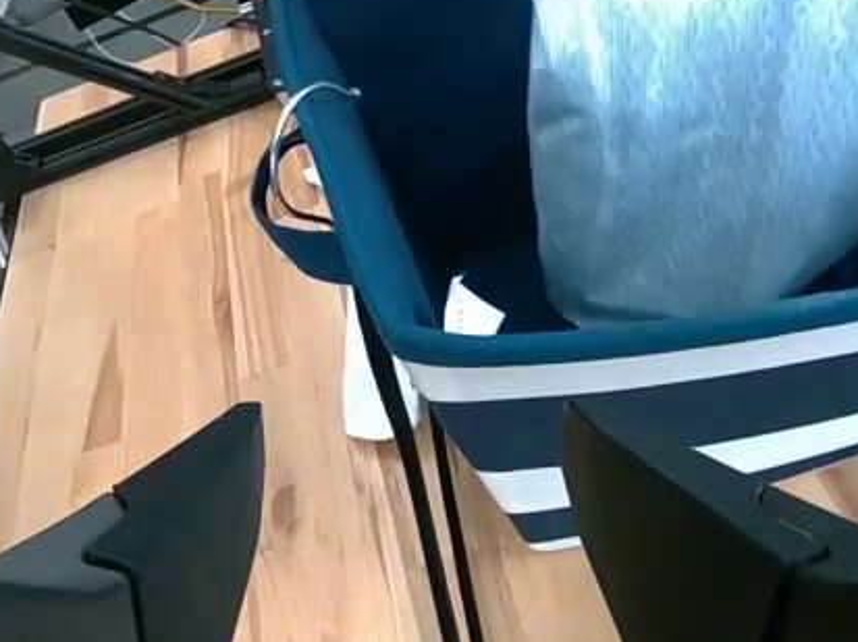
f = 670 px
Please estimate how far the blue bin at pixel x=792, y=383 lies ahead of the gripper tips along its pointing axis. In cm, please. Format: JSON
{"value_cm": 6.2}
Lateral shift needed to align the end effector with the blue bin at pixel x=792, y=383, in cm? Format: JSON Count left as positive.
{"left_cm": -10.3}
